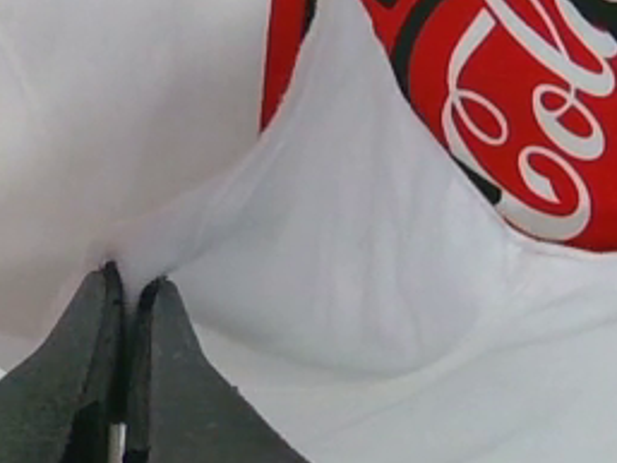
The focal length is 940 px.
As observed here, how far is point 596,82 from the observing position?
364 mm

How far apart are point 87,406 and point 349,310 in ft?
0.79

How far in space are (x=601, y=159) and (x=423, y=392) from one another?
0.11m

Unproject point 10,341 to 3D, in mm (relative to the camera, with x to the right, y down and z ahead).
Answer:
(-99, 37, 304)

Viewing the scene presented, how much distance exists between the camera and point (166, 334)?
0.11m

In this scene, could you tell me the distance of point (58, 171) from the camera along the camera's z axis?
0.30 m

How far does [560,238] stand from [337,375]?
10.7cm

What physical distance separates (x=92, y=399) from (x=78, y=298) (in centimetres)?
3.8

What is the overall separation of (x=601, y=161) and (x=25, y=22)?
0.730 feet

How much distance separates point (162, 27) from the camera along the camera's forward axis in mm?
302

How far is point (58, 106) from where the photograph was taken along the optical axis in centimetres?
29.7

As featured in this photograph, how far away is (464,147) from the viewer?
35.3cm

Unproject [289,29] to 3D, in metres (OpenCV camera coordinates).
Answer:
(-0.007, -0.068, 0.318)

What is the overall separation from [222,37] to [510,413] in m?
0.19

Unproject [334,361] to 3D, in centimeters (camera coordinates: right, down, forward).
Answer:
(0.8, 4.5, 33.5)

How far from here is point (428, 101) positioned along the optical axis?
0.34 m

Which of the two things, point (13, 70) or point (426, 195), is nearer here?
point (13, 70)

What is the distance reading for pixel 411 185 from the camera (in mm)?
331

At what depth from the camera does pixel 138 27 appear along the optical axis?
29.9cm
